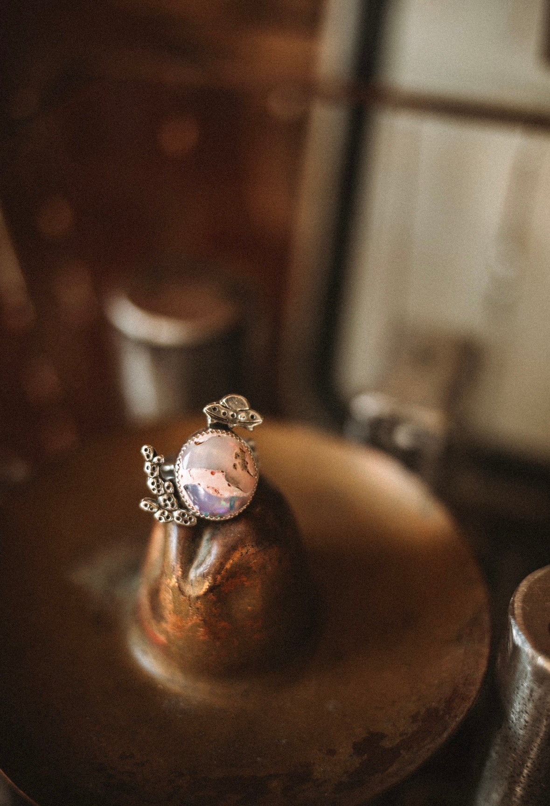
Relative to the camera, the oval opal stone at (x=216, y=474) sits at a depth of 7.8 inches.
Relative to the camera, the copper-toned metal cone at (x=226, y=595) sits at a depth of 8.0 inches.
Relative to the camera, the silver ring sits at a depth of 7.8 inches.
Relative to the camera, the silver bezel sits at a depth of 7.9 inches.
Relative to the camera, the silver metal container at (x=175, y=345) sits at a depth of 14.1 inches.
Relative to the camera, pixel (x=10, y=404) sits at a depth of 17.0 inches.
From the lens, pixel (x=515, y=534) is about 16.9 inches away.
